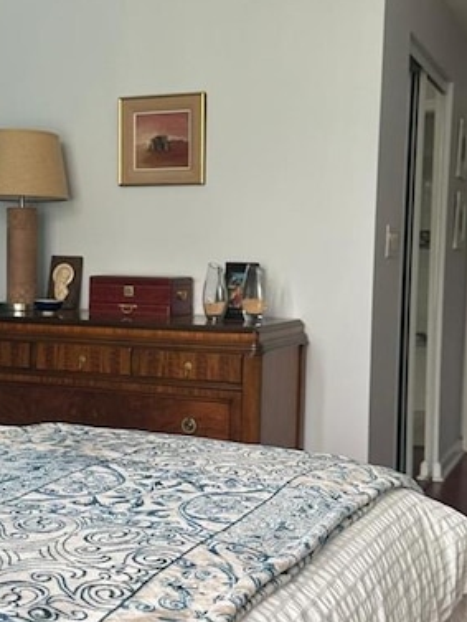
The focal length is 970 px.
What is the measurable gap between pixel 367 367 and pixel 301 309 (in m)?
0.33

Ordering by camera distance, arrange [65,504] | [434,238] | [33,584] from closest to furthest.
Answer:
[33,584] → [65,504] → [434,238]

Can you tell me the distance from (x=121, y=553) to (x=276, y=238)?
2686mm

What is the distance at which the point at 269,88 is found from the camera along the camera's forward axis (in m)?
3.70

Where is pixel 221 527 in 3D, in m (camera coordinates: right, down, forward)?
(-0.02, 0.28, 1.25)

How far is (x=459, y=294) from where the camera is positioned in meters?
5.83

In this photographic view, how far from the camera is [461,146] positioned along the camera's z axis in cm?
548

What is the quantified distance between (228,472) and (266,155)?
2.31m

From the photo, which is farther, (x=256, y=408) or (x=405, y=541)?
(x=256, y=408)

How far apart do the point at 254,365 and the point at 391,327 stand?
0.99m

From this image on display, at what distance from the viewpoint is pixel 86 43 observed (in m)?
3.96

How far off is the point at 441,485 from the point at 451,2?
2.37 m

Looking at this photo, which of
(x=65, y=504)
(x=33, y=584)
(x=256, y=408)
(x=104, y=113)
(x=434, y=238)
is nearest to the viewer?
(x=33, y=584)

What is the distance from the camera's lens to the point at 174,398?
3343 millimetres

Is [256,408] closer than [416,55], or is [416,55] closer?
[256,408]

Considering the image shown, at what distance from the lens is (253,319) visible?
3463 millimetres

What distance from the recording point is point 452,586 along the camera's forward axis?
5.13ft

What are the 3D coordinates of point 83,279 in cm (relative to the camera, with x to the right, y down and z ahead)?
(-62, -13, 400)

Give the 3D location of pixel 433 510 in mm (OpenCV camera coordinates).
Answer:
(327, 330, 1616)

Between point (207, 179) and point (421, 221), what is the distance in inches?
59.3

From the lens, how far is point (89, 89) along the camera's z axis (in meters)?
3.96

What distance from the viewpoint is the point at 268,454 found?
5.70 feet

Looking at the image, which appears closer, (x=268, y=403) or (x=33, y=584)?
(x=33, y=584)
